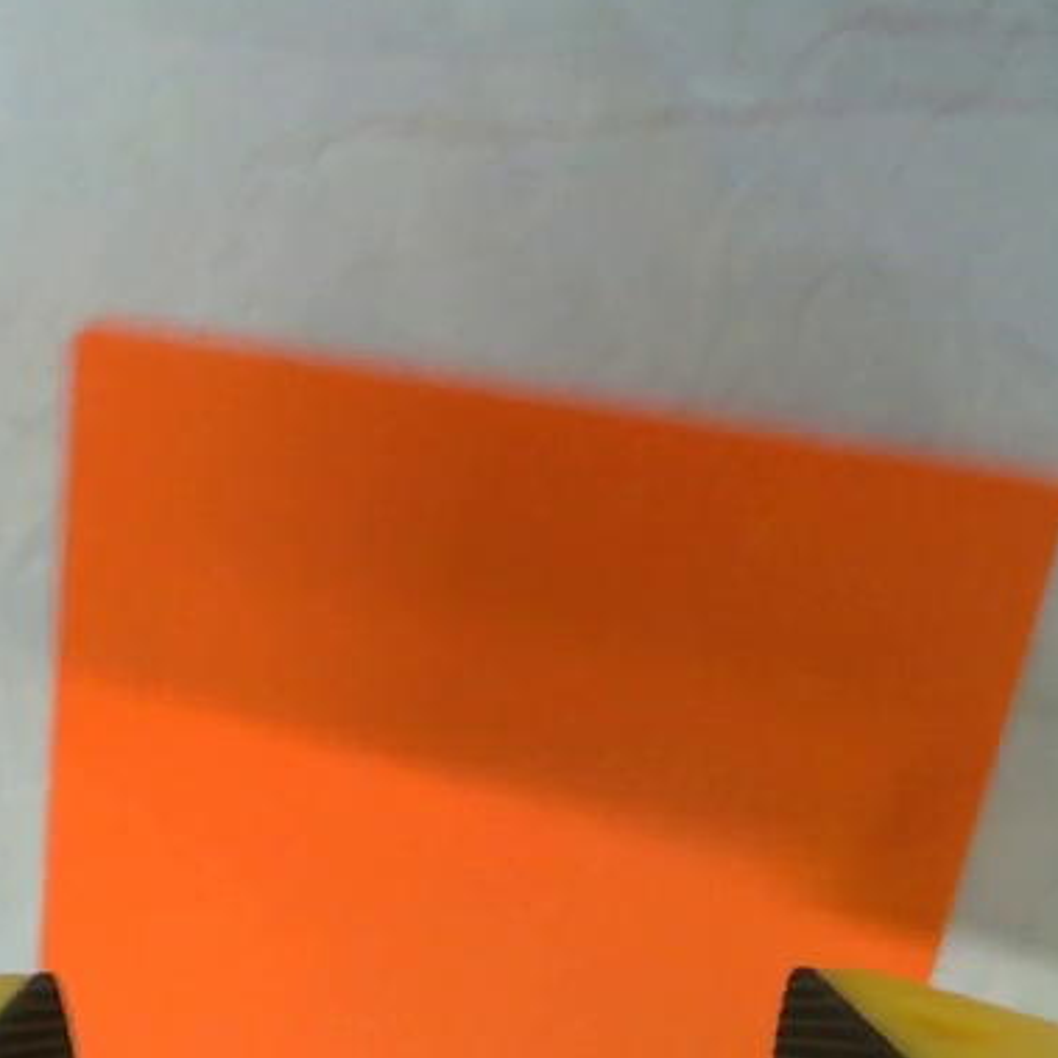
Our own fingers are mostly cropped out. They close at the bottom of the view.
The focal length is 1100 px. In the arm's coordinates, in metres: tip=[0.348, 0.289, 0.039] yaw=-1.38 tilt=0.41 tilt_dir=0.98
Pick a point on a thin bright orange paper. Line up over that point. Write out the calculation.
Thin bright orange paper: at (503, 724)
Spot straight below the gripper: (497, 896)
Error right in the image ≈ 0.001 m
Error up in the image ≈ 0.019 m
Image right, in the arm's axes = (cos(yaw), sin(yaw)) = (cos(-1.38), sin(-1.38)) = (0.190, -0.982)
Image up, in the arm's axes = (-sin(yaw), cos(yaw)) = (0.982, 0.190)
Move = error right × image right + error up × image up = 0.001 × (0.190, -0.982) + 0.019 × (0.982, 0.190) = (0.019, 0.003) m
Target = tip + move = (0.348, 0.289) + (0.019, 0.003) = (0.367, 0.292) m
Distance to move = √(0.019² + 0.003²) = 0.019 m
Lined up to begin with (within 0.02 m)? 0.019 < 0.02, so yes
